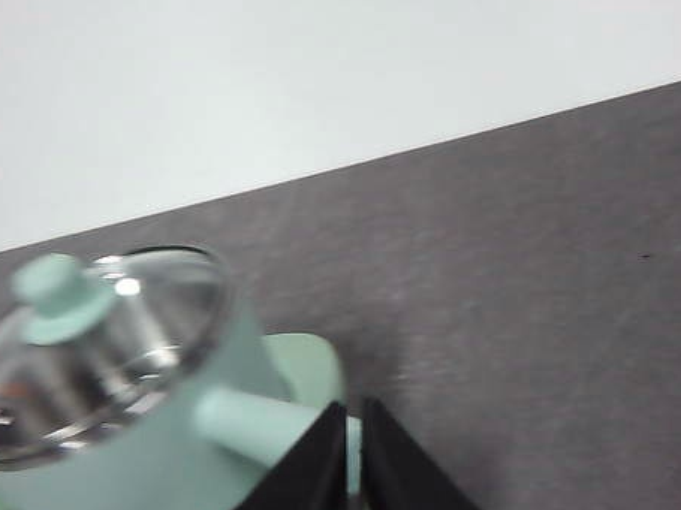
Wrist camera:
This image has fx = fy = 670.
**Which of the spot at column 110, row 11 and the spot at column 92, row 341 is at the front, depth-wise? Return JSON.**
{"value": "spot at column 92, row 341"}

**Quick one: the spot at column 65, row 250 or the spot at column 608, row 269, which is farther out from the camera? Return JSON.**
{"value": "spot at column 65, row 250"}

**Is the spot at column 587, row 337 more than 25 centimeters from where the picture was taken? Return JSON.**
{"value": true}

